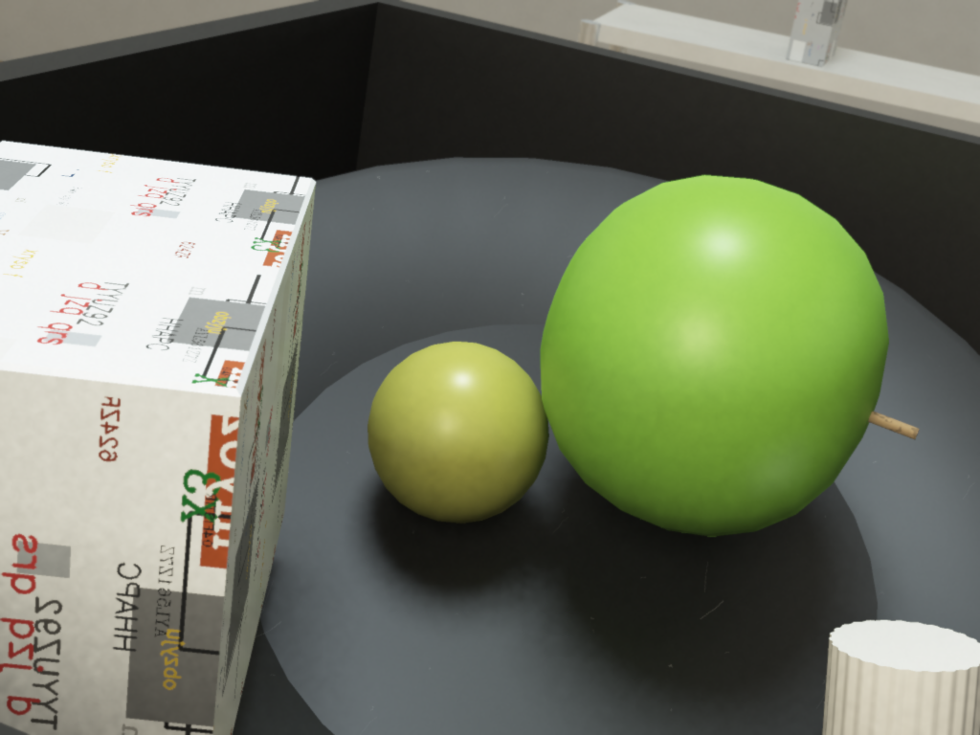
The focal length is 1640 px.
**Question:** Which object lies further away from the lens, the ball seen at <457, 432> or the point at <269, 390>?
**Answer:** ball seen at <457, 432>

**Question:** For this image, determine the depth of the point at <37, 182>. In centimetres, please.
**Answer:** 29.8

**Question:** Out of the point at <719, 129> and the point at <541, 602>, which is closer in?
**Answer:** point at <541, 602>

**Question:** Give the 3D distance separating the point at <37, 182> and the ball seen at <457, 432>. In centimetres, please.
**Answer:** 9.9

**Question:** What's the camera depth reading for the point at <476, 595>? In centimetres, please.
**Answer:** 35.5

**Question:** how about the point at <13, 678>, is it farther than 10 cm from the camera
Write 1 for yes and 0 for no.
**Answer:** 1

